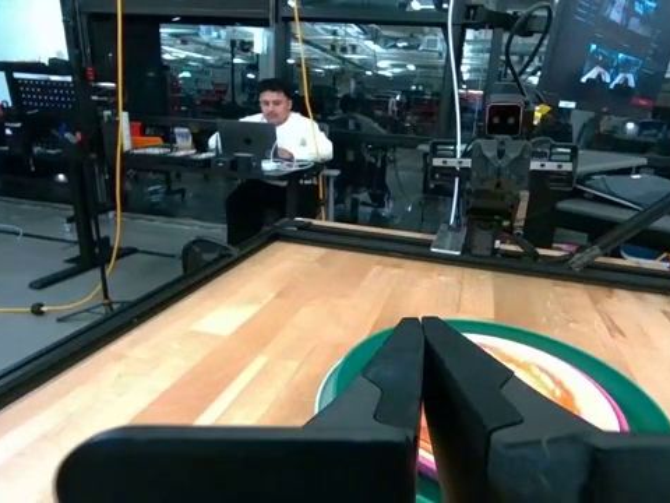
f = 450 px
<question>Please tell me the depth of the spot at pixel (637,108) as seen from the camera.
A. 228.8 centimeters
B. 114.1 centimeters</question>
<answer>B. 114.1 centimeters</answer>
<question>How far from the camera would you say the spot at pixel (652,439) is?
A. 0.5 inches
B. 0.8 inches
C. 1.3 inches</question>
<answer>C. 1.3 inches</answer>
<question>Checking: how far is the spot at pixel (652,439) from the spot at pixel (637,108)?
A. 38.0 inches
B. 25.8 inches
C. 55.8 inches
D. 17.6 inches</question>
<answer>C. 55.8 inches</answer>
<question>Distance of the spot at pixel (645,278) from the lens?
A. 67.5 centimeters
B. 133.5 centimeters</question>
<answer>A. 67.5 centimeters</answer>
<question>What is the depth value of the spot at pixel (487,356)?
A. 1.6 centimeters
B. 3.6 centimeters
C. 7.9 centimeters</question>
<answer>C. 7.9 centimeters</answer>
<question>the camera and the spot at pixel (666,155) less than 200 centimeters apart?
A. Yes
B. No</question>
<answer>B. No</answer>
